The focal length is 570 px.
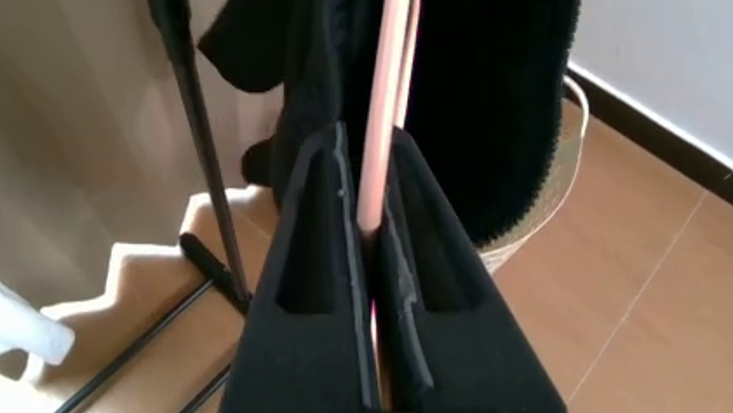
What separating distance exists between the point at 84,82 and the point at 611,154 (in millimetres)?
1223

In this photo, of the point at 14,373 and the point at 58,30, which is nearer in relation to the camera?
the point at 58,30

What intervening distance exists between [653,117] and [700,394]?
1.980 ft

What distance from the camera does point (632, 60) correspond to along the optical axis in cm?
129.8

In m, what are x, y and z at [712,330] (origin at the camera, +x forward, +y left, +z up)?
(1.245, -0.706, -0.250)

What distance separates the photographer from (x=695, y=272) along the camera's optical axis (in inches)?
51.41

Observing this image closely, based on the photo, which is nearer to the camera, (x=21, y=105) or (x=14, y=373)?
(x=21, y=105)

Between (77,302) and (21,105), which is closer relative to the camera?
(21,105)

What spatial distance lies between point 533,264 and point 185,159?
77.8 cm

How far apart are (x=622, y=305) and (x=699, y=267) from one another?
20.8 cm

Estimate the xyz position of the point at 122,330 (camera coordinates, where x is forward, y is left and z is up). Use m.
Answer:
(1.094, 0.479, -0.243)

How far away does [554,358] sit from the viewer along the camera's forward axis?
1.193 m

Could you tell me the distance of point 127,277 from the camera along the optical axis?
1148mm

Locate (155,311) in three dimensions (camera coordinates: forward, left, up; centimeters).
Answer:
(112.0, 42.3, -20.9)

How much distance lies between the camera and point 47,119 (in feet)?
2.474

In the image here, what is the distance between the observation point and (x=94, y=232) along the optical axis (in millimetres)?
1005

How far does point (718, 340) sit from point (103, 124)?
1.244 m

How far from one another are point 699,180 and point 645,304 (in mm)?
359

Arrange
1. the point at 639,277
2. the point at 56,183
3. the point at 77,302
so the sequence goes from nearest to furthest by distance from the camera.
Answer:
1. the point at 56,183
2. the point at 77,302
3. the point at 639,277

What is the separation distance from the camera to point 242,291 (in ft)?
3.502

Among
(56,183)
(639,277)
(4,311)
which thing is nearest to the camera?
(4,311)

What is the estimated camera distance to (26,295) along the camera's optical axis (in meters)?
0.887

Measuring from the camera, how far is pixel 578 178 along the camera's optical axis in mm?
1410
